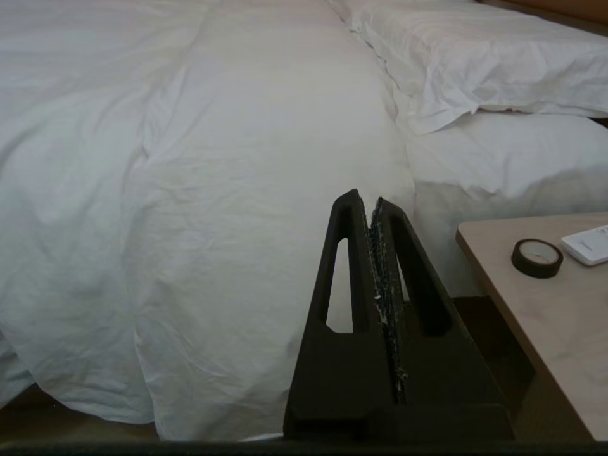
closer to camera: the table at [567, 342] or the tape at [536, 258]?
table
The duvet at [219, 190] vs the spot at pixel [113, 50]: is the first one nearer the camera?
yes
What distance is the spot at pixel [477, 84] from the camera at in centimeters?
62.6
Quick one: depth of the spot at pixel [455, 63] in centimeters?
63.7
Report the depth value at the spot at pixel [335, 141]. (Unit: centimeters)
51.8
Depth of the spot at pixel [111, 287] from the viewer in centimeters?
54.7
